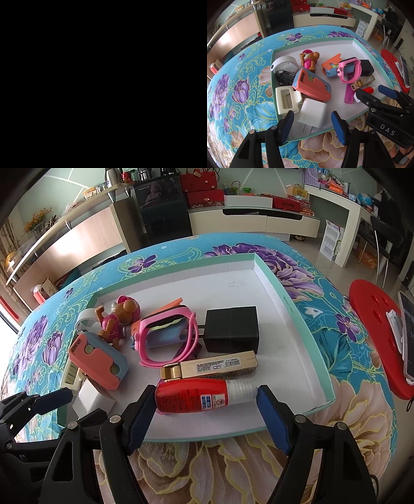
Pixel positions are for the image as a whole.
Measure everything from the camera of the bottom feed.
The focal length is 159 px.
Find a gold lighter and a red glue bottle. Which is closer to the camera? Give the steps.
Gold lighter: at (209, 368), depth ≈ 12.6 cm
Red glue bottle: at (192, 395), depth ≈ 10.4 cm
Depths: 10.4 < 12.6
Answer: red glue bottle
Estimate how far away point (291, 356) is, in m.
0.15
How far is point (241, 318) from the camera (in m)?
0.14
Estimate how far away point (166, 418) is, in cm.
13.4
